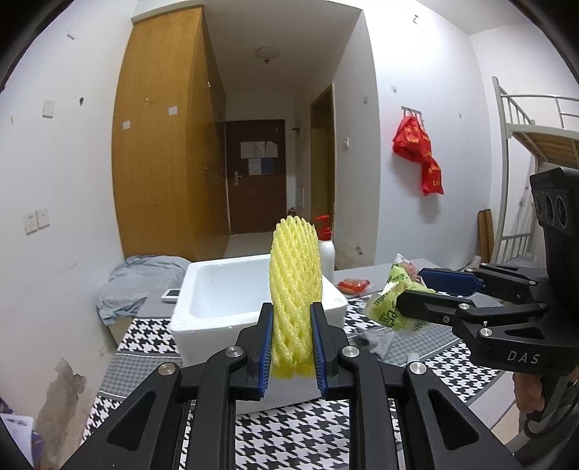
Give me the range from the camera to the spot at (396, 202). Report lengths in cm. The camera is 146 centimetres from the spot at (396, 202).
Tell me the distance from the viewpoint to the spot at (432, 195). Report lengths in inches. The spot at (432, 195) sits about 59 inches away.
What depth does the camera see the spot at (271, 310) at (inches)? I'd say 4 inches.
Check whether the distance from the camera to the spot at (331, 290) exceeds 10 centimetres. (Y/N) Y
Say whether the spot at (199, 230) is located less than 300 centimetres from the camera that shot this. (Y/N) Y
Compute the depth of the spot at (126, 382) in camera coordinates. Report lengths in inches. The camera is 10 inches from the spot at (126, 382).
